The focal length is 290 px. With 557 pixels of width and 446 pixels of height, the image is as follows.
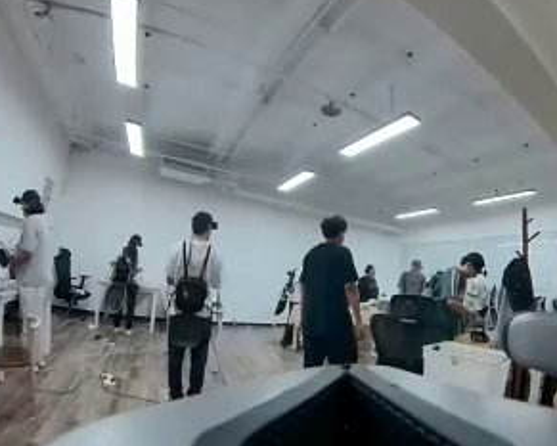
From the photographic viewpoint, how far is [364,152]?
485.4 centimetres

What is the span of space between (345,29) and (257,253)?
4400 mm

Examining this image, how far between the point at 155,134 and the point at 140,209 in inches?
52.97

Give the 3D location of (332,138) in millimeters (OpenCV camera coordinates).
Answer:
(835, -1376, 4498)

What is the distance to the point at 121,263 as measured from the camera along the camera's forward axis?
4373 millimetres

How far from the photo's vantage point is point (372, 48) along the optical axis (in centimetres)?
254.8

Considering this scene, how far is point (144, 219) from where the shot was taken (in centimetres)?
512.5

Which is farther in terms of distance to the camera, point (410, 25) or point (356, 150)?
point (356, 150)

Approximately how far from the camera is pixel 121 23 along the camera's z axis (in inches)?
68.52

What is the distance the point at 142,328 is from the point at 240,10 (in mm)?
4626

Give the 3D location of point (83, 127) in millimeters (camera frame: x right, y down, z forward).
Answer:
(-3229, -1527, 4341)

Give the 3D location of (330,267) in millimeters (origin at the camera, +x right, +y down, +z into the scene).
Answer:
(365, 319, 2028)

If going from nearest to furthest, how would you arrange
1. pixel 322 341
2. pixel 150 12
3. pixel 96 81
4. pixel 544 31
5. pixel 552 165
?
pixel 544 31 < pixel 322 341 < pixel 150 12 < pixel 96 81 < pixel 552 165

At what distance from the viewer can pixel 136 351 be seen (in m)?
3.434

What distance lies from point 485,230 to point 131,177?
6.781 metres

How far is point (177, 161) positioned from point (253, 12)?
3.242 m

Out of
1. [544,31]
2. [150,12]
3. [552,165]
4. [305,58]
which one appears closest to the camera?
[544,31]

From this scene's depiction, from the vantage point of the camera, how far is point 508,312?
3.743 feet

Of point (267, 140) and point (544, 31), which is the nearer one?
point (544, 31)

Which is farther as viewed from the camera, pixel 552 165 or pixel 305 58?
pixel 552 165

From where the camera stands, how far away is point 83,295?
14.199 feet

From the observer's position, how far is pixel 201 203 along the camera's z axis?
5542mm

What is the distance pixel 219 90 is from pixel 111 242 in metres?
3.238
